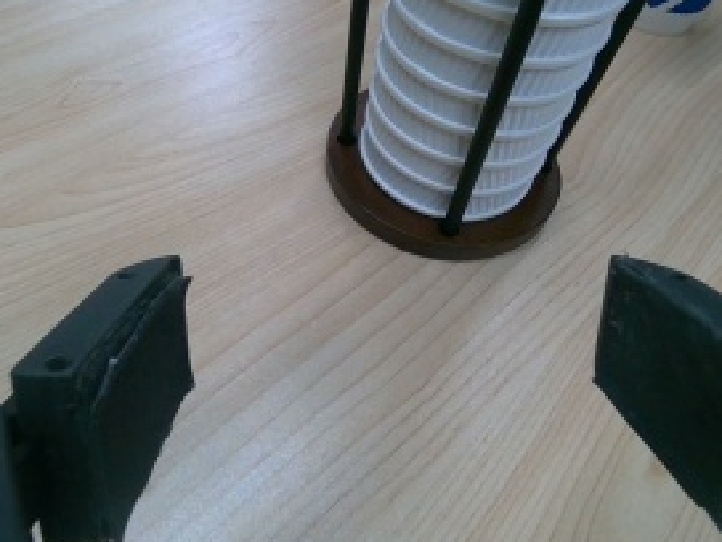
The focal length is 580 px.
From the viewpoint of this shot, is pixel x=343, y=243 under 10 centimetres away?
nope
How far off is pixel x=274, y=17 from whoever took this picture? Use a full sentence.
The camera is separated from pixel x=274, y=17 by 32.5 centimetres.
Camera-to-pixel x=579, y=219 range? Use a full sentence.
In this image, the depth of pixel x=579, y=219 is roughly 26.6 centimetres.
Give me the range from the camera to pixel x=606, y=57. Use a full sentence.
Pixel x=606, y=57 has a depth from the camera of 21.7 centimetres.
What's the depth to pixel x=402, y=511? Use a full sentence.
Along the camera's viewing axis, pixel x=402, y=511 is 18.0 centimetres out.
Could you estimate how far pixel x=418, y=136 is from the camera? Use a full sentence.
The camera is separated from pixel x=418, y=136 by 21.2 centimetres.
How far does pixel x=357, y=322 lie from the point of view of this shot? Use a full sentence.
Pixel x=357, y=322 has a depth from the camera of 21.7 centimetres.
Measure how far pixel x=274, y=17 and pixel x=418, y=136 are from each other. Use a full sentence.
The Euclidean distance from pixel x=274, y=17 to pixel x=418, y=136 measures 16.5 centimetres.
